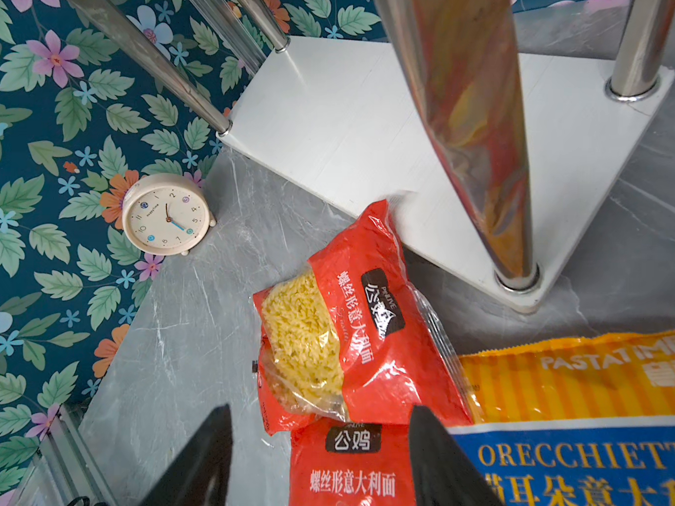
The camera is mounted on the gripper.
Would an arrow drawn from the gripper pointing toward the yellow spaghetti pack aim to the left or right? right
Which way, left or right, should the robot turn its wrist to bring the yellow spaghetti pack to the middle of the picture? right
